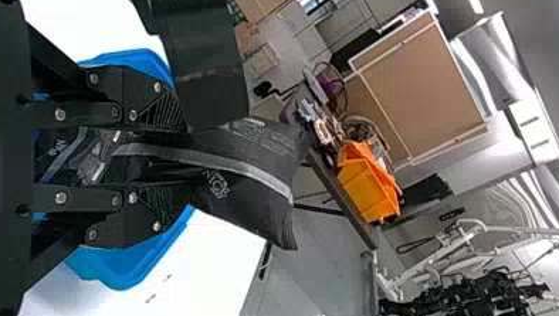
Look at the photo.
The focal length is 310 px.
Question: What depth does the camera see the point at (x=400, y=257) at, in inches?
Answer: approximately 166.6 inches

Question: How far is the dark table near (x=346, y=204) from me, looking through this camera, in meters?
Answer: approximately 1.319 meters

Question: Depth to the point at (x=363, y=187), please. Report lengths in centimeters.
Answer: approximately 133.7 centimeters

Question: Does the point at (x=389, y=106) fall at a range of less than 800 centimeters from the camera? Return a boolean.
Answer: true

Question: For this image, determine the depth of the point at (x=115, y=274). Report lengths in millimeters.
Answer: approximately 301 millimeters

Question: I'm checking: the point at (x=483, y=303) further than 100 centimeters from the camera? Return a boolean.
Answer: true

